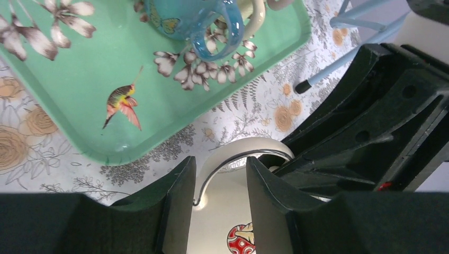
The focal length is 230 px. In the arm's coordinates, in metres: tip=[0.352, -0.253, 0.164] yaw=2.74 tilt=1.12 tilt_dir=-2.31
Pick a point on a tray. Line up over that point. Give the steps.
Tray: pixel (70, 83)
Spot straight below the gripper: (219, 158)
Error right in the image: about -0.090 m
Error up in the image: about 0.076 m
Image right, in the arm's axes = (cos(yaw), sin(yaw)) = (cos(2.74), sin(2.74)) = (-0.920, 0.391)
Image up, in the arm's axes = (-sin(yaw), cos(yaw)) = (-0.391, -0.920)
Move = error right * image right + error up * image up = -0.090 * (-0.920, 0.391) + 0.076 * (-0.391, -0.920) = (0.053, -0.105) m
Goal = tip + move = (0.352, -0.253) + (0.053, -0.105) = (0.405, -0.358) m
Length of the move = sqrt(0.053^2 + (-0.105)^2) = 0.118 m
Lined up already (within 0.02 m)? 0.118 >= 0.02, so no
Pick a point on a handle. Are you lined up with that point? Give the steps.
Handle: pixel (231, 15)
Spot straight below the gripper: (219, 158)
Error right in the image: about 0.035 m
Error up in the image: about 0.137 m
Image right, in the arm's axes = (cos(yaw), sin(yaw)) = (cos(2.74), sin(2.74)) = (-0.920, 0.391)
Image up, in the arm's axes = (-sin(yaw), cos(yaw)) = (-0.391, -0.920)
Move = error right * image right + error up * image up = 0.035 * (-0.920, 0.391) + 0.137 * (-0.391, -0.920) = (-0.086, -0.112) m
Goal = tip + move = (0.352, -0.253) + (-0.086, -0.112) = (0.266, -0.365) m
Length of the move = sqrt((-0.086)^2 + (-0.112)^2) = 0.141 m
Lined up (within 0.02 m)? 0.141 >= 0.02, so no
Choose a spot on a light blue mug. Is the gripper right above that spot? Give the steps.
Light blue mug: pixel (181, 18)
Spot straight below the gripper: (219, 158)
Error right in the image: about 0.005 m, ignoring height (the point only appears left of the landing spot because of the viewpoint)
Error up in the image: about 0.151 m
Image right, in the arm's axes = (cos(yaw), sin(yaw)) = (cos(2.74), sin(2.74)) = (-0.920, 0.391)
Image up, in the arm's axes = (-sin(yaw), cos(yaw)) = (-0.391, -0.920)
Move = error right * image right + error up * image up = 0.005 * (-0.920, 0.391) + 0.151 * (-0.391, -0.920) = (-0.064, -0.137) m
Goal = tip + move = (0.352, -0.253) + (-0.064, -0.137) = (0.288, -0.390) m
Length of the move = sqrt((-0.064)^2 + (-0.137)^2) = 0.151 m
Lined up (within 0.02 m)? 0.151 >= 0.02, so no
